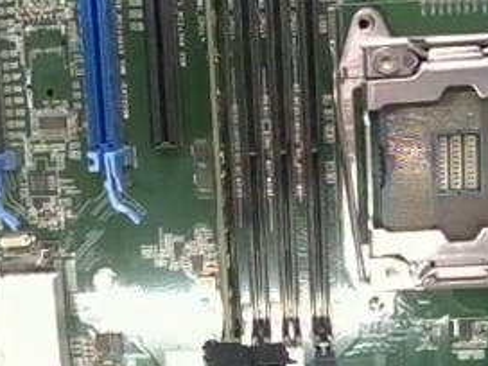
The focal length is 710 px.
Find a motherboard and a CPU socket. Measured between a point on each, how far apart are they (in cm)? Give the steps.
Motherboard: pixel (305, 33), depth ~ 23.3 cm
CPU socket: pixel (461, 176), depth ~ 23.4 cm
Offset across the image ~ 7.0 cm
Depth offset = 23.4 - 23.3 = 0.1 cm
Straight-line distance = sqrt(offset across the image**2 + depth offset**2) = sqrt(7.0**2 + 0.1**2) = 7.0 cm
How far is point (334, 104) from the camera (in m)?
0.234
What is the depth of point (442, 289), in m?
0.240
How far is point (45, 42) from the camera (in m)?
0.241
